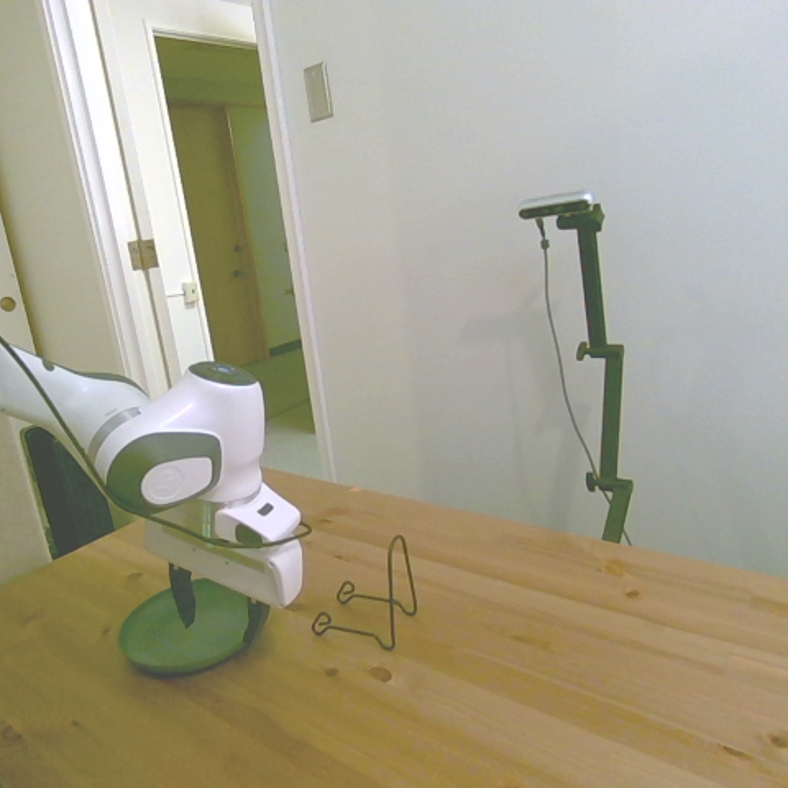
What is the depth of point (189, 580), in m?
0.764
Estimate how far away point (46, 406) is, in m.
0.619
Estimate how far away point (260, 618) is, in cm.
73.8
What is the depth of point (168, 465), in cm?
58.1
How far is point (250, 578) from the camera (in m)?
0.703
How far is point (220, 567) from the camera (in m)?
0.717
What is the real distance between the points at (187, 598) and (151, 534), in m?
0.092
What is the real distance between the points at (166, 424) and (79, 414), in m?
0.106
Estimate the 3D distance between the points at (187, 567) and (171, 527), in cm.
5.0
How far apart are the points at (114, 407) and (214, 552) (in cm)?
20.3
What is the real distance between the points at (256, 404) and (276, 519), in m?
0.128
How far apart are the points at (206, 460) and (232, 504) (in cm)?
7.9
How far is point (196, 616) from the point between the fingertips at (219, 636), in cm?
4.0
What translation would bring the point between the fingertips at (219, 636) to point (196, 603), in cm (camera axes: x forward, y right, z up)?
0.9, -3.0, 3.7
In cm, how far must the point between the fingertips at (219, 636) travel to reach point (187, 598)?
6.2
